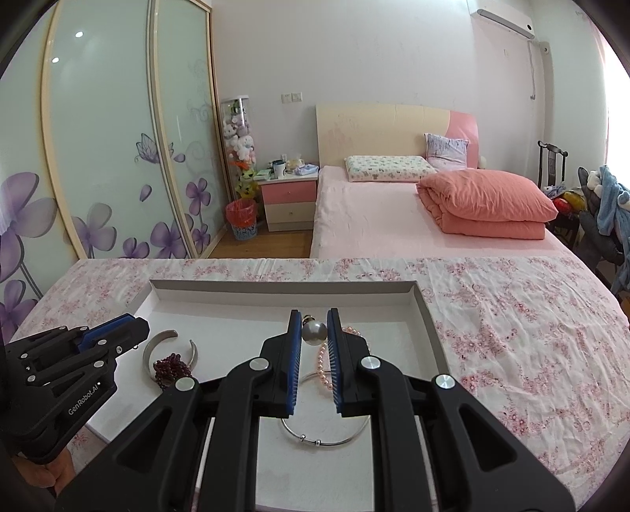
Does the spot at pixel (438, 184) appear deeper in the image than the spot at pixel (400, 118)?
No.
which one closer to camera, the spot at pixel (262, 166) or the spot at pixel (142, 166)?
spot at pixel (142, 166)
does the spot at pixel (454, 309) sit further than 12 centimetres away from the lens
Yes.
Farther one, the spot at pixel (409, 224) or the spot at pixel (382, 136)?
spot at pixel (382, 136)
